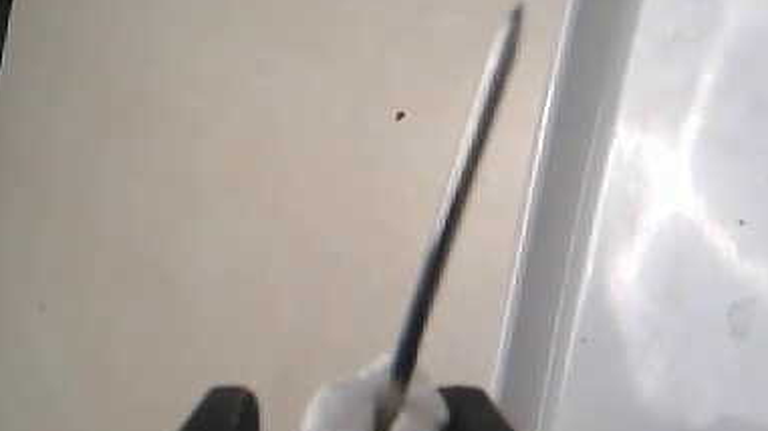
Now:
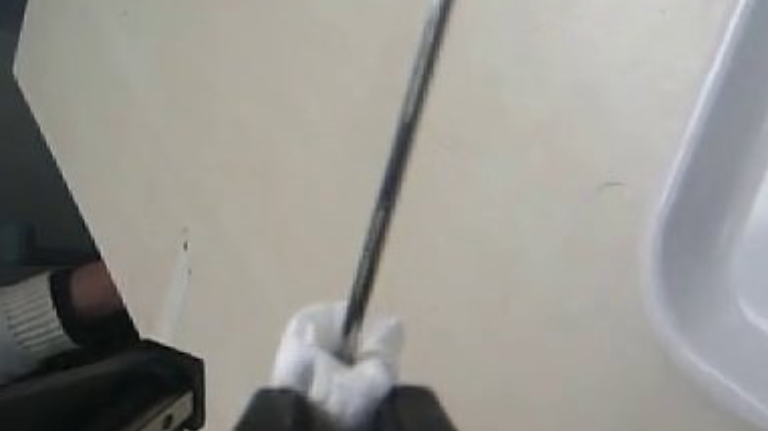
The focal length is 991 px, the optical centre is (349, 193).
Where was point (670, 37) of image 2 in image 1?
[471, 315]
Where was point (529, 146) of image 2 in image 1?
hidden
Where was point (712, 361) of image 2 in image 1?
out of view
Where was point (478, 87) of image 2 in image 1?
[335, 363]
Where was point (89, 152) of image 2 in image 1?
out of view
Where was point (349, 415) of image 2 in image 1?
moved
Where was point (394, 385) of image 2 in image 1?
on the gripper
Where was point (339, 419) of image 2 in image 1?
moved
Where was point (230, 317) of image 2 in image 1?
out of view
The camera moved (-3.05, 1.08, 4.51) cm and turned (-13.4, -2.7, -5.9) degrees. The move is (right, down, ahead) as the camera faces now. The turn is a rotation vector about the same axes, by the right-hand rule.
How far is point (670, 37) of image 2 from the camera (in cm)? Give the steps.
In image 1: (471, 315)
Lens distortion: small
Corrected for the turn = (471, 315) rotated by (13.4, 2.7, 5.9) degrees = (517, 97)
Parallax in x = 517 - 670 = -153 px
Pixels from centre = 517 - 349 = 168 px
Depth = (focal length * move right - pixels from centre * move ahead) / parallax = (991 * (-3.05) - 168 * 4.51) / (-153) = (-3022.55 - 757.68) / (-153) = -3780.23 / (-153) = 24.7 cm
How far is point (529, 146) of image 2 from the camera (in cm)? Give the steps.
In image 1: hidden, so can't triangulate
Depth by eye ≈ 29.2 cm
